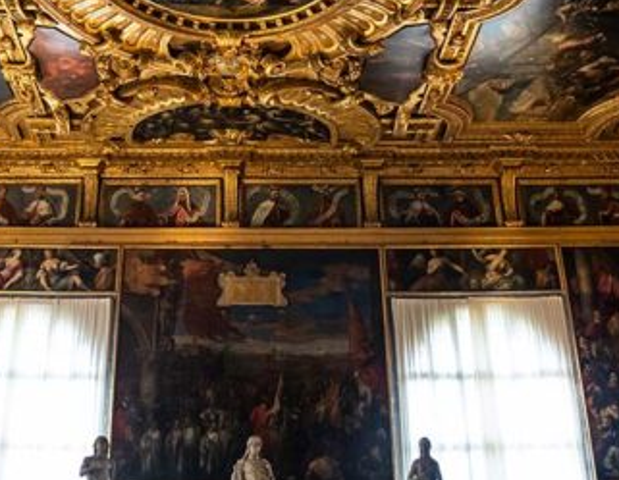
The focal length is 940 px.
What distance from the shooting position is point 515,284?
53.9 feet

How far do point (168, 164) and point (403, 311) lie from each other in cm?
480

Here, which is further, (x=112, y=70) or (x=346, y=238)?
(x=346, y=238)

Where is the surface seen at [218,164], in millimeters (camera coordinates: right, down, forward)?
(-1614, -1345, 16597)

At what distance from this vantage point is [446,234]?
16.6 m

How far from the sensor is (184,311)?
15.8 m

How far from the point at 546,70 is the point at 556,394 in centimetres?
520

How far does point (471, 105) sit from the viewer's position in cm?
1552

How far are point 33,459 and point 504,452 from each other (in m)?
7.26

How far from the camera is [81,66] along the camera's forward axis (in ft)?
46.1

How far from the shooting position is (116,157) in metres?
16.6

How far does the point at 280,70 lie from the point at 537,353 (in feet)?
20.7

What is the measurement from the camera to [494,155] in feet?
55.3

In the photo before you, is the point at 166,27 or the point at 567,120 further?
the point at 567,120

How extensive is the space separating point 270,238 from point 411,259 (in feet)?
7.97

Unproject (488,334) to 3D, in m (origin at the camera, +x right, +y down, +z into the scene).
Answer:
(2.94, 1.50, 16.14)

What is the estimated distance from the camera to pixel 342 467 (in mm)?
15189

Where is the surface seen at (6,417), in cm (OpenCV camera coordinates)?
(-476, 274, 1502)

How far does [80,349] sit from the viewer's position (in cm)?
1548

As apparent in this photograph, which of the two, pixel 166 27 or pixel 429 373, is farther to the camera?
pixel 429 373

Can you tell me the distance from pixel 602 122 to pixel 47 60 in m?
9.25
